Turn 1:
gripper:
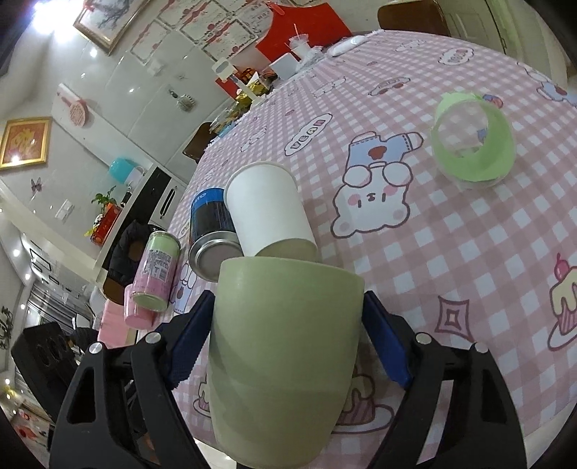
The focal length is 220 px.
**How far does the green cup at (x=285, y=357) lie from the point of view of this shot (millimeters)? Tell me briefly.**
Around 78 millimetres.

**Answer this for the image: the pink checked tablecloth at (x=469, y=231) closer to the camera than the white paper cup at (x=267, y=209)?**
yep

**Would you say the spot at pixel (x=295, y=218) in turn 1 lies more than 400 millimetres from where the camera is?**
nope

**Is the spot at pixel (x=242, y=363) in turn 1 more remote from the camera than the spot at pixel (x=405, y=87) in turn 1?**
nope

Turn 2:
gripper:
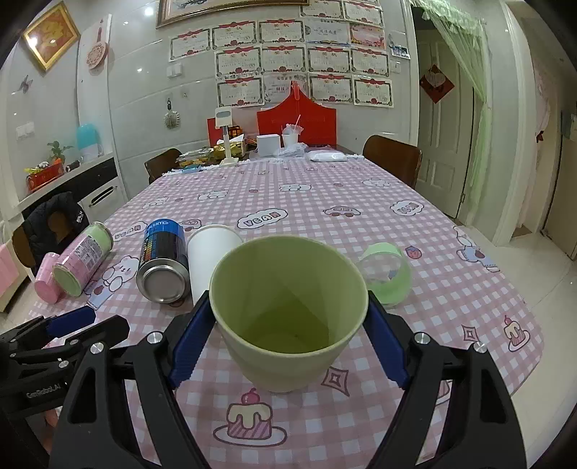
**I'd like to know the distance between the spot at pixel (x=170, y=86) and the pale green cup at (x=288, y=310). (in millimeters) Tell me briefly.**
They're about 1489 millimetres apart.

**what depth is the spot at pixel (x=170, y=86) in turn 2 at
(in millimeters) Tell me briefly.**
Maybe 1005 millimetres.

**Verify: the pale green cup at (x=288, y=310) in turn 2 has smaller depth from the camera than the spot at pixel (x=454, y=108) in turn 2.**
yep

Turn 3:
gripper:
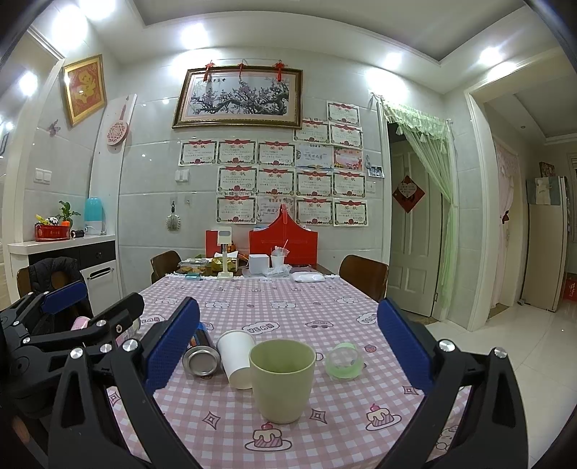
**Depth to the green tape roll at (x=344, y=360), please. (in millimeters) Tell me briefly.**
That's 325 millimetres.

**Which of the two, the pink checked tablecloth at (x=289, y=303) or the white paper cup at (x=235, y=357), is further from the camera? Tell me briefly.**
The pink checked tablecloth.

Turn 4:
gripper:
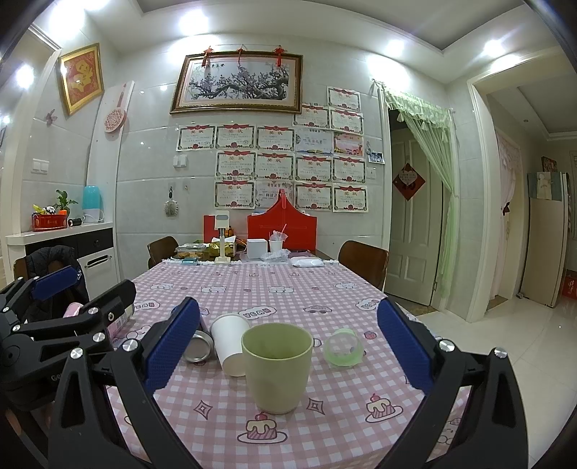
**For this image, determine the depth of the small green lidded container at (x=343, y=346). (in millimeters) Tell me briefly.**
Looks like 333 millimetres.

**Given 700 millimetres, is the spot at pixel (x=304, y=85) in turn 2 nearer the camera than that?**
nope

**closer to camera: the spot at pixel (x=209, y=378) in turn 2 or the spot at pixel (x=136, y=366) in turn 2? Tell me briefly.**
The spot at pixel (x=136, y=366) in turn 2 is closer.

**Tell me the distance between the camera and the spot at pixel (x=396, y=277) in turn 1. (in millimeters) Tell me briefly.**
Estimated at 128 millimetres.

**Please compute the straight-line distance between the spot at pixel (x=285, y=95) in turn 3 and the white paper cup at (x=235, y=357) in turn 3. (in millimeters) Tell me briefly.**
Just about 1715 millimetres.

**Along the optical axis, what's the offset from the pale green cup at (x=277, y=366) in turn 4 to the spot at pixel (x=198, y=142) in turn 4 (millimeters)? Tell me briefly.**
1181 millimetres more distance.

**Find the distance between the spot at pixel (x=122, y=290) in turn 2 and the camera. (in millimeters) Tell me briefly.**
Around 248 millimetres.

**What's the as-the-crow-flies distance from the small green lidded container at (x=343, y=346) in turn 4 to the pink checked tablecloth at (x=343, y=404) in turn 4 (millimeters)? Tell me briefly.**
Just about 117 millimetres.

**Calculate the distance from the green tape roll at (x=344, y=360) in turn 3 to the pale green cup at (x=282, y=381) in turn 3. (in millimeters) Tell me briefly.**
Somewhere around 172 millimetres.

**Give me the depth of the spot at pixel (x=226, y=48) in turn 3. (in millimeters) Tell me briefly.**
It's roughly 1374 millimetres from the lens.

